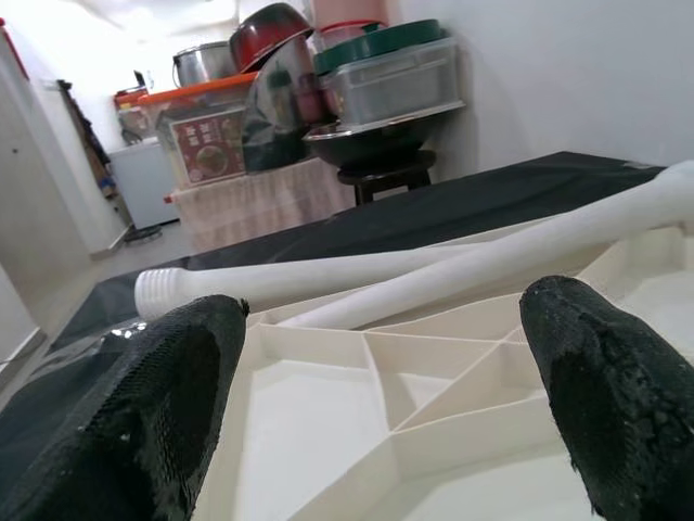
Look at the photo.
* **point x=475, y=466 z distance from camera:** 0.21 m
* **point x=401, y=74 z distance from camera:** 0.96 m
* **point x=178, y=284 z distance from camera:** 0.36 m
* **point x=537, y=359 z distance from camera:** 0.09 m
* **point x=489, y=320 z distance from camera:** 0.31 m
